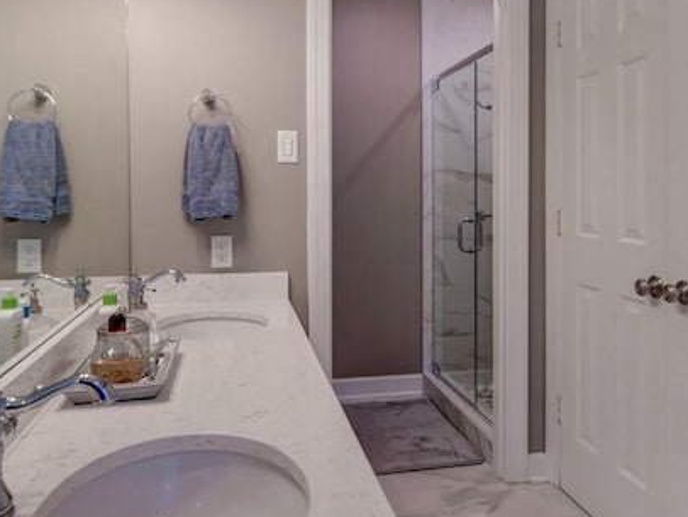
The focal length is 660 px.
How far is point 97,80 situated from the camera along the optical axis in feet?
5.98

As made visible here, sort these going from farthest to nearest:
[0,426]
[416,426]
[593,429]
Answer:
[416,426] → [593,429] → [0,426]

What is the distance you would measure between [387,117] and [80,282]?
8.22 ft

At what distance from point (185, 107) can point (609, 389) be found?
5.55 feet

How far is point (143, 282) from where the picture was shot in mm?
1856

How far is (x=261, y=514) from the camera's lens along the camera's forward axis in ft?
2.84

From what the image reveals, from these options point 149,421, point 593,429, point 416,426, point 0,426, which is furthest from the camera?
point 416,426

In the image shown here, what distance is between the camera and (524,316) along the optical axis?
8.15 ft

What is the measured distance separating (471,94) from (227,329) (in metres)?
1.94

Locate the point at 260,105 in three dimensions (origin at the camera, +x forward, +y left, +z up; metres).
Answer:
(2.32, 0.29, 0.52)

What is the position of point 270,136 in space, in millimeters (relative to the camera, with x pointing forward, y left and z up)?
(2323, 253, 418)

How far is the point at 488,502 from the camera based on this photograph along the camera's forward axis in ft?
7.73

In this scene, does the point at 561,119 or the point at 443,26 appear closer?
the point at 561,119

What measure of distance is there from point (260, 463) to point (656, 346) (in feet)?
4.52

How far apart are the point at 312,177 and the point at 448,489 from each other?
1.30m

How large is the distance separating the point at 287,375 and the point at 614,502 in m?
1.39

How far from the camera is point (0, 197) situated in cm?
113

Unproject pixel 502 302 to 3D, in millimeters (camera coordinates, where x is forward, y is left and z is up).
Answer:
(2487, -607, -170)

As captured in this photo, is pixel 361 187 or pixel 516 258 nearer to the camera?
pixel 516 258

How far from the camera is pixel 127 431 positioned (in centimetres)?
96

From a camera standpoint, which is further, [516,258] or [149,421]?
[516,258]

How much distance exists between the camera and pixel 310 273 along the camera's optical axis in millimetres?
2345

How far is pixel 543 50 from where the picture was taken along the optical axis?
248 centimetres
